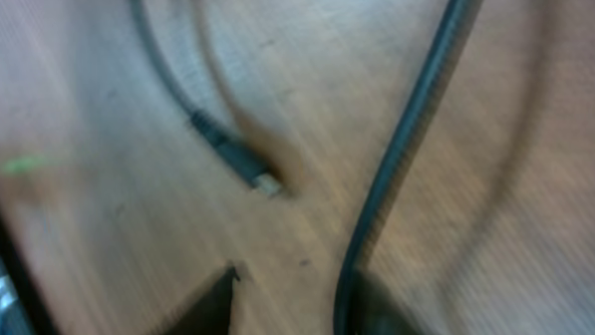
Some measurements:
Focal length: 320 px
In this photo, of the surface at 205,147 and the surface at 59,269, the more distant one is the surface at 59,269.
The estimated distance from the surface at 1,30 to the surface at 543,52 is 0.361 meters.
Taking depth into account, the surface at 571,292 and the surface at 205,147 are 0.157 meters apart.
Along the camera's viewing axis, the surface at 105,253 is 0.246 meters out.
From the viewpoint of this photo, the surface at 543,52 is 0.093 meters away.
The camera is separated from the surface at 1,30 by 0.258 meters.
